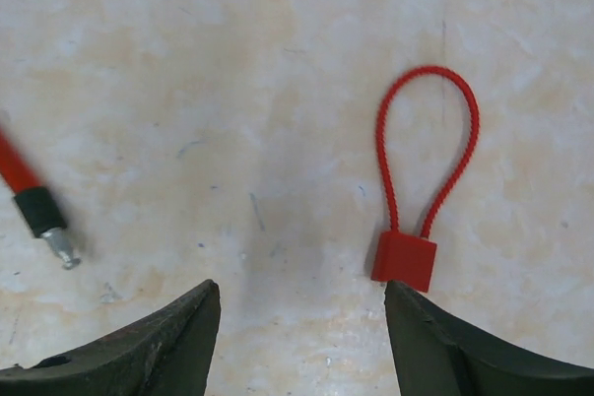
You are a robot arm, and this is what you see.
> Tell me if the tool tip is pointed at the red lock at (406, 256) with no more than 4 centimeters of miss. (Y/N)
N
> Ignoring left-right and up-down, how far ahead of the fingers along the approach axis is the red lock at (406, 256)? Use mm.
55
